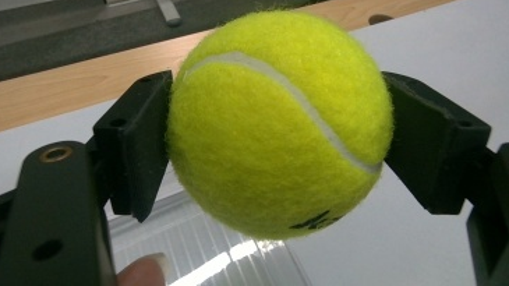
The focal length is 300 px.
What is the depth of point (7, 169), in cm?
26.1
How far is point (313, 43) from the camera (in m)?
0.081
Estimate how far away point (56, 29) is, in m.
1.400
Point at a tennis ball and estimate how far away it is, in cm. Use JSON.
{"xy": [280, 122], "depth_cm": 7.5}
